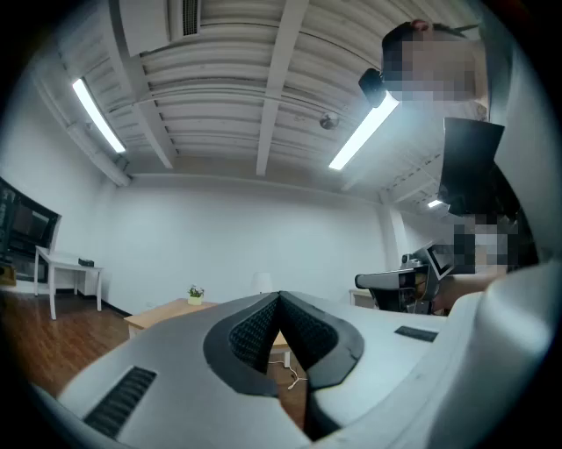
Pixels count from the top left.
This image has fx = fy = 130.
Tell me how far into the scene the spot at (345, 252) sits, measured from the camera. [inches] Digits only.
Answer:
87.1
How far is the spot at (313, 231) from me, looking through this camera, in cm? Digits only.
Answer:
220.1
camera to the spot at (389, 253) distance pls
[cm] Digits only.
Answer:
235.5
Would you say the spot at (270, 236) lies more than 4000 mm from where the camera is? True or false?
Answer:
False
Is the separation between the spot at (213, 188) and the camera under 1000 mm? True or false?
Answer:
False
